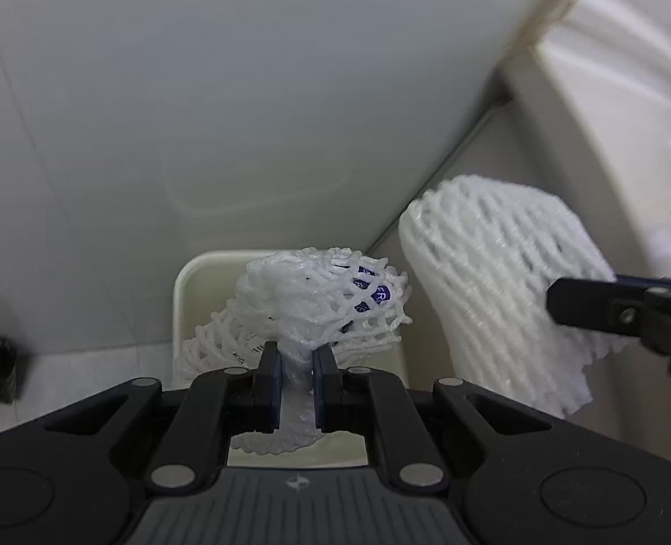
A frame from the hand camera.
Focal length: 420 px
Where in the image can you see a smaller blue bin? Not in frame
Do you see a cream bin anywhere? Yes
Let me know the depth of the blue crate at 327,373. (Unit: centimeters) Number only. No blue crate in this image
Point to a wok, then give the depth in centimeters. Not in view
